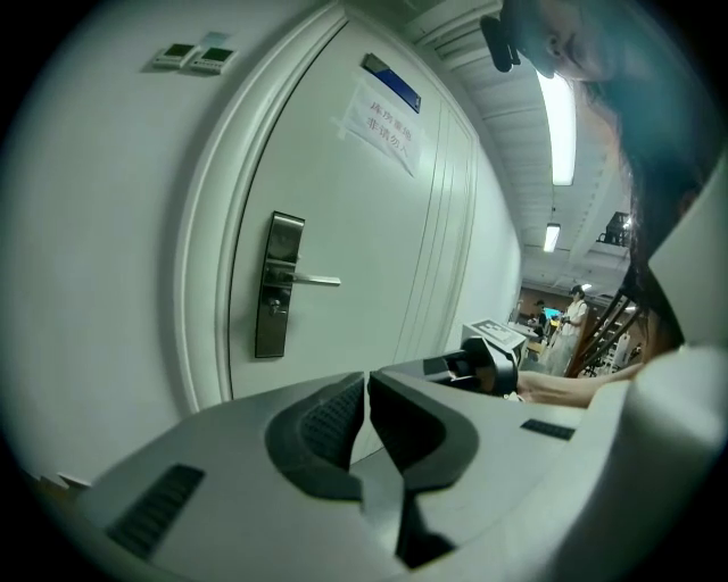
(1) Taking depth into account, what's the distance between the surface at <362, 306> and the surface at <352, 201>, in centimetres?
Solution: 28.4
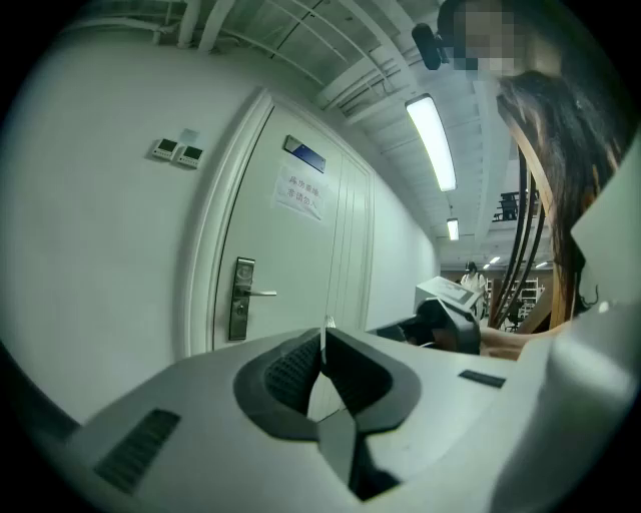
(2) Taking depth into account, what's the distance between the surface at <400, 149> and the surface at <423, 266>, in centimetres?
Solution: 185.0
